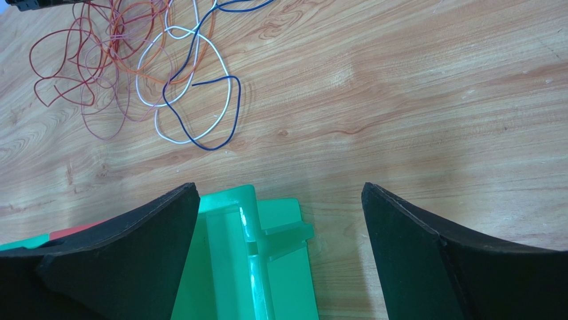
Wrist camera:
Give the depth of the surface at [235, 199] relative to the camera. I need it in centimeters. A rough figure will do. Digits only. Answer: 16
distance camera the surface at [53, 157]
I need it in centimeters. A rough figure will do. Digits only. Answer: 46
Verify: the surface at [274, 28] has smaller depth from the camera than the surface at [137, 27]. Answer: yes
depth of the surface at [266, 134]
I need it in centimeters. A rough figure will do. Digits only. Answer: 25
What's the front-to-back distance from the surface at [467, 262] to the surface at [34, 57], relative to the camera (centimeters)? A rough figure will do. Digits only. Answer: 47
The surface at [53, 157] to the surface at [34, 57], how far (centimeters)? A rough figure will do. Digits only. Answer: 22
